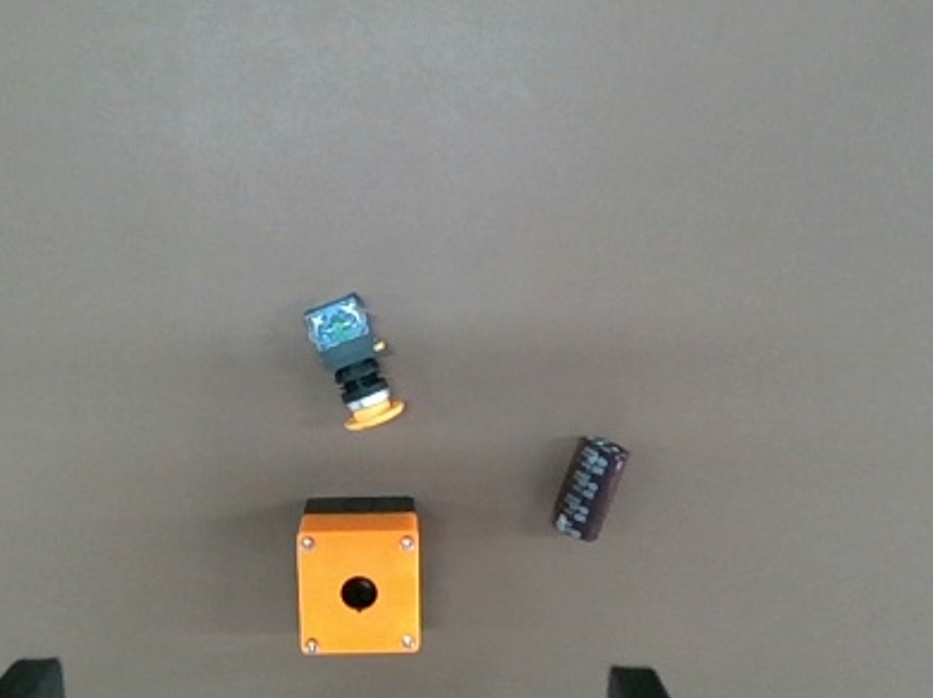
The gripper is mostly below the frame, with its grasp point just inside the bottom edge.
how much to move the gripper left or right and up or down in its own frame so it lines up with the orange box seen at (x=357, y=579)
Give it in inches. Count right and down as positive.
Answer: (-0.6, 4.9)
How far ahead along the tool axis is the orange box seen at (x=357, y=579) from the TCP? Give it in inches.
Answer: 15.2
